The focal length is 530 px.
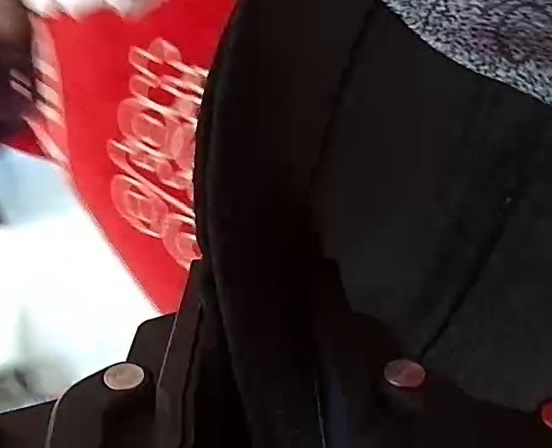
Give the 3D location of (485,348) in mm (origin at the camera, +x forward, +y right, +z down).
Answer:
(143, 60, 38)

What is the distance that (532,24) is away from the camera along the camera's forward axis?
0.115 m

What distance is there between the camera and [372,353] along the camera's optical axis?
0.081 m

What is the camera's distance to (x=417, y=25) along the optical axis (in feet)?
0.397

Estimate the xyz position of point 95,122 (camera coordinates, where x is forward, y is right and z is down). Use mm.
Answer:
(519, -187, -101)

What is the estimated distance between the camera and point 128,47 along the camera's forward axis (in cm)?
44.0

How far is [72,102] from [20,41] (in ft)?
0.774

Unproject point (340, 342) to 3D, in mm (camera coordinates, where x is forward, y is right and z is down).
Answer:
(84, 10, 19)

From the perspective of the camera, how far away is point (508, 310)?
0.138m

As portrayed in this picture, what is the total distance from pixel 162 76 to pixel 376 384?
37.5 centimetres

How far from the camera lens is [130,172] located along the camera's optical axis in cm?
47.9

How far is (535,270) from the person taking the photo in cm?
13.2

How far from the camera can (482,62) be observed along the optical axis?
0.397ft

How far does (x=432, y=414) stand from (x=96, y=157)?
20.34 inches

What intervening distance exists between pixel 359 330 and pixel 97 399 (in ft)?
0.142

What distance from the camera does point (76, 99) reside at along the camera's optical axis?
55.1 centimetres
